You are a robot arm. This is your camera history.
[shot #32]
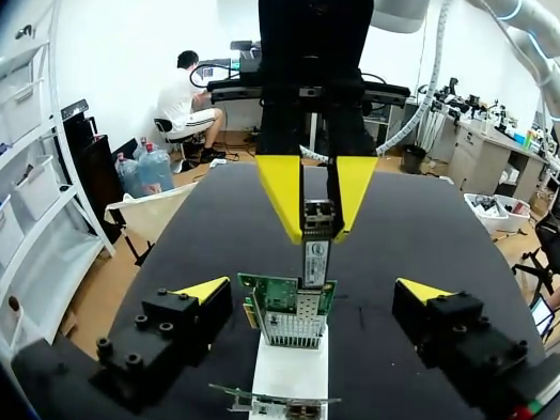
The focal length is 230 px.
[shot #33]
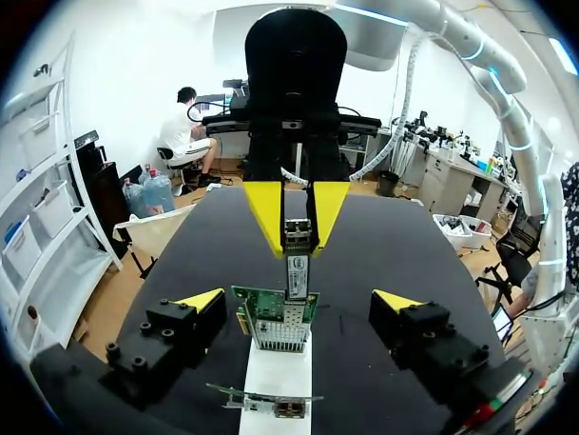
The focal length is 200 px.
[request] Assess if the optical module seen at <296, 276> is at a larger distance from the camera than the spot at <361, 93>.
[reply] no
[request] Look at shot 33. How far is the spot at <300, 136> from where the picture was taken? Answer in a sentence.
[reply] The spot at <300, 136> appears at a camera distance of 0.16 m.
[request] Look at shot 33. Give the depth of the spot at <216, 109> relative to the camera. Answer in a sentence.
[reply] The spot at <216, 109> appears at a camera distance of 2.40 m.
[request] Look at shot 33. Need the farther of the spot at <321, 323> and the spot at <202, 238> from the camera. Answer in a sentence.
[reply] Of the spot at <321, 323> and the spot at <202, 238>, the camera is farther from the spot at <202, 238>.
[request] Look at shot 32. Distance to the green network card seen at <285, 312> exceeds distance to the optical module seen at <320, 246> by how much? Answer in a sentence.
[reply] The distance from the camera to the green network card seen at <285, 312> exceeds that to the optical module seen at <320, 246> by 0.04 m.
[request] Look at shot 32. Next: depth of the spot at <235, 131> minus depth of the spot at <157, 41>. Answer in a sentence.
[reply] Along the optical axis, the spot at <235, 131> is offset behind the spot at <157, 41> by 1.09 m.
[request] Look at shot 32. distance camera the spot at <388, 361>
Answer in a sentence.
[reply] The spot at <388, 361> appears at a camera distance of 0.20 m.
